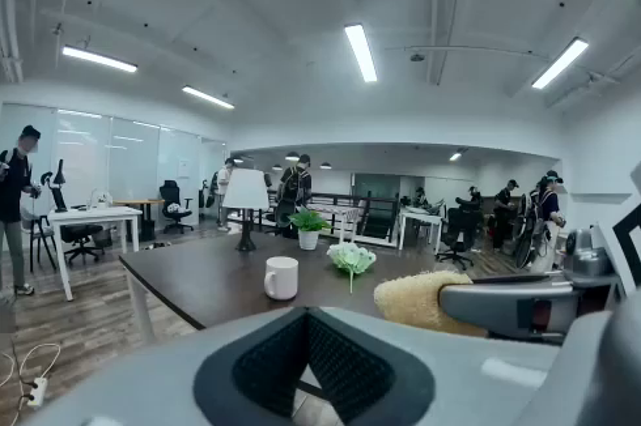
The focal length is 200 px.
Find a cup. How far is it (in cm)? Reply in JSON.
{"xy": [279, 278], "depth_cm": 46.0}
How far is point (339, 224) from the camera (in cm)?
427.3
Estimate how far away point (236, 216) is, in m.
4.882
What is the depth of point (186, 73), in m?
3.498
